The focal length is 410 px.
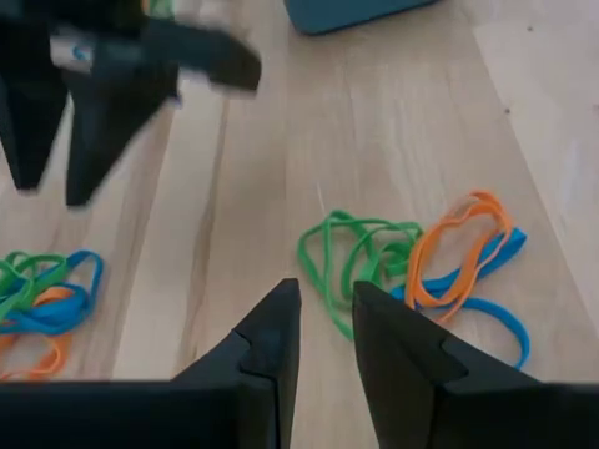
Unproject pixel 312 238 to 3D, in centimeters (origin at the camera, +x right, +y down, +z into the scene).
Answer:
(0.7, 0.8, 23.2)

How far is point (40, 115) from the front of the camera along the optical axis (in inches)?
8.16

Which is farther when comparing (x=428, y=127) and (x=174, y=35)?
(x=428, y=127)

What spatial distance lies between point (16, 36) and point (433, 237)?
0.739 ft

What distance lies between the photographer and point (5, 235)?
287 mm

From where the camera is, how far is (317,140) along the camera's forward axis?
27.3 centimetres

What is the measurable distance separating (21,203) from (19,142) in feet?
0.42

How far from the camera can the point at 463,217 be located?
213mm

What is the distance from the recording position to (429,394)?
0.204ft

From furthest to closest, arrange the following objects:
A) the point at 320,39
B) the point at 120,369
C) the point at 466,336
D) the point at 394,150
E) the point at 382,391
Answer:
1. the point at 320,39
2. the point at 394,150
3. the point at 120,369
4. the point at 466,336
5. the point at 382,391

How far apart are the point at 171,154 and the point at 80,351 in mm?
146

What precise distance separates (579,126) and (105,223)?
302 millimetres

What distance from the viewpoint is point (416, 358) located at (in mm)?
67

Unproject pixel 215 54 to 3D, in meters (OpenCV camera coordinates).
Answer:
(-0.031, -0.063, 0.149)

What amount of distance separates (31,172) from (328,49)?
0.23 metres

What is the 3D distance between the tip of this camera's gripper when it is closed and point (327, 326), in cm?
9.9

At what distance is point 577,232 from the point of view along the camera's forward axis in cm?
20.2

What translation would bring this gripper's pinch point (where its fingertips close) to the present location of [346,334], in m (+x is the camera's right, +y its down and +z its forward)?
(0.014, 0.035, 0.088)

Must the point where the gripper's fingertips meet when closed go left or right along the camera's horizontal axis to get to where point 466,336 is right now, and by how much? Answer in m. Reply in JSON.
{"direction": "right", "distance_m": 0.068}

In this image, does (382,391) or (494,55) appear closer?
(382,391)

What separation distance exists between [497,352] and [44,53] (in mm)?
262

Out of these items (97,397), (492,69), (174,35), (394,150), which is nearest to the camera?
(97,397)

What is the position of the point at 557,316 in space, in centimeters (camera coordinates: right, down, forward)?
(11.6, 4.1, 18.3)

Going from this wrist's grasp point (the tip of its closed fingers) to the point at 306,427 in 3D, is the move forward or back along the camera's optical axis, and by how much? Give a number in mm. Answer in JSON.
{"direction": "forward", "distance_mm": 70}

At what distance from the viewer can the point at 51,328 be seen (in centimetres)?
22.4

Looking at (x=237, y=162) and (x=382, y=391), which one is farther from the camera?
(x=237, y=162)

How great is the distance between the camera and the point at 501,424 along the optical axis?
4.6 centimetres
